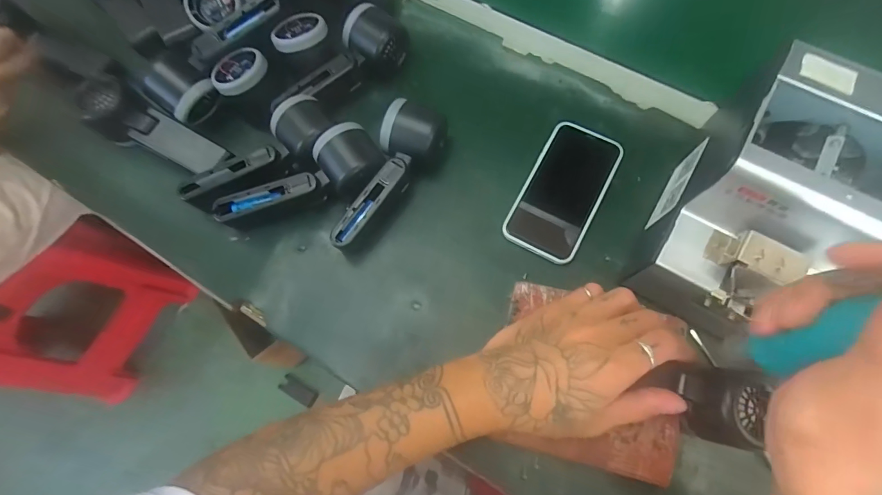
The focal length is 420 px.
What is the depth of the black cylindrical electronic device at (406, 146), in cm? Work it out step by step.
Edges: (410, 101), (342, 249)
Real size parallel to the image plane ~ 15.7 cm
Size in the image = sqrt((410 - 342)**2 + (249 - 101)**2) = 163 px
Distance = focal length * real size / size in the image = 420 * 15.7 / 163 = 40.5 cm
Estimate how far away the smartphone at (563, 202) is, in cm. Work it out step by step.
Edges: (593, 131), (532, 252)
Real size parallel to the image plane ~ 13.6 cm
Size in the image = sqrt((593 - 532)**2 + (252 - 131)**2) = 136 px
Distance = focal length * real size / size in the image = 420 * 13.6 / 136 = 42.0 cm
